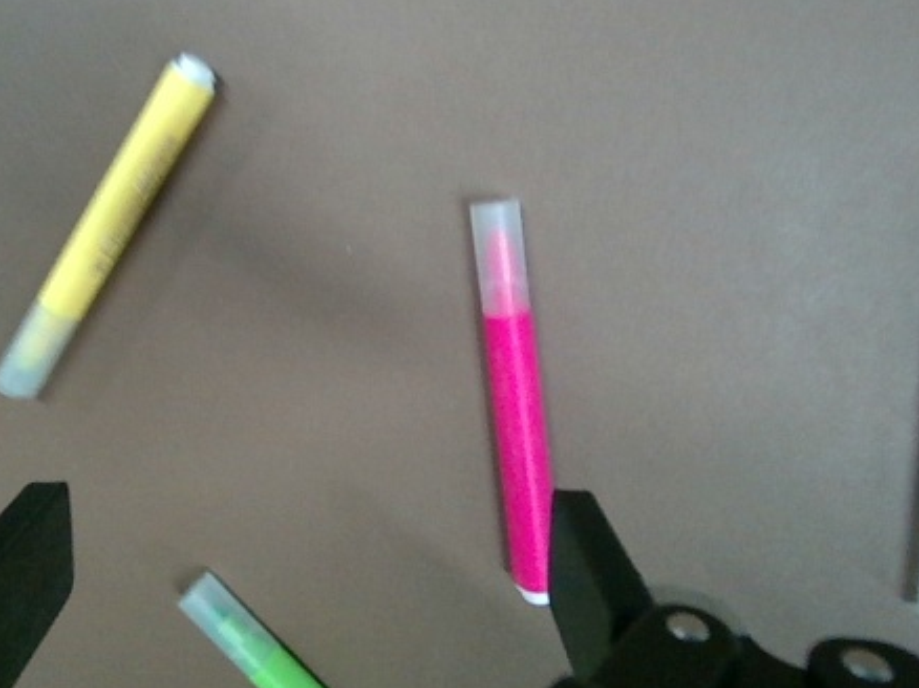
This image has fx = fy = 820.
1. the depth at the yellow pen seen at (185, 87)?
Maybe 10.2 in.
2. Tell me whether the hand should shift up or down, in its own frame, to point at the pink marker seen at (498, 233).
Shift up.
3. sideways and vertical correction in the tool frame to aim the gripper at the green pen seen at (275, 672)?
Go 0.8 in left and 3.9 in down.
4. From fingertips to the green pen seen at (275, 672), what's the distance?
My estimate: 5.8 in.
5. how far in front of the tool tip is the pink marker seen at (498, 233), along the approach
3.8 in or so.
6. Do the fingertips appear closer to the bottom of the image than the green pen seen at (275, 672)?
No.
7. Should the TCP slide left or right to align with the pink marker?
Hmm, right.
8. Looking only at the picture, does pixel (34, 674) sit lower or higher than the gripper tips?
Pixel (34, 674) is lower in the picture.
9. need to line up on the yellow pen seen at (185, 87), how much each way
You'd go 1.8 in left and 3.9 in up.
